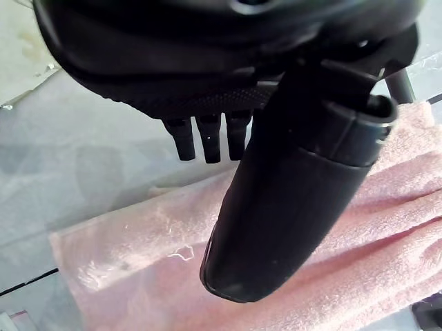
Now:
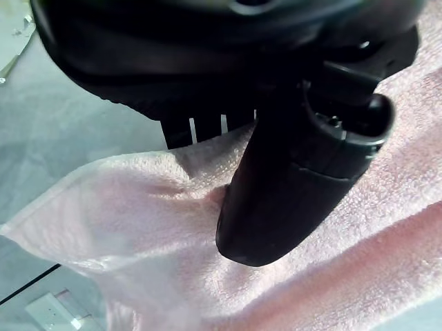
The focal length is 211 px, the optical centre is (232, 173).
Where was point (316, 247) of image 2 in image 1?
hidden
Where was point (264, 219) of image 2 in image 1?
on the gripper
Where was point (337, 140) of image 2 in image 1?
on the gripper
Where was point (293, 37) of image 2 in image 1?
on the gripper
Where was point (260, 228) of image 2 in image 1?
on the gripper
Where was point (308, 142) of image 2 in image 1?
on the gripper
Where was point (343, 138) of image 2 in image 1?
on the gripper
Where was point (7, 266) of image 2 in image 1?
out of view
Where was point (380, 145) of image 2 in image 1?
on the gripper
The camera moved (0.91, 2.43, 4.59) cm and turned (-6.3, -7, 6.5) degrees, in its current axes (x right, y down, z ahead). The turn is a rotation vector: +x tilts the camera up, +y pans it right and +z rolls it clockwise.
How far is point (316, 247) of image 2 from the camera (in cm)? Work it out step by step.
In image 1: hidden, so can't triangulate
Depth by eye: about 11.7 cm
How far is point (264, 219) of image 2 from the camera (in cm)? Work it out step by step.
In image 1: it moves with the camera, so can't triangulate
Depth by eye: about 7.3 cm
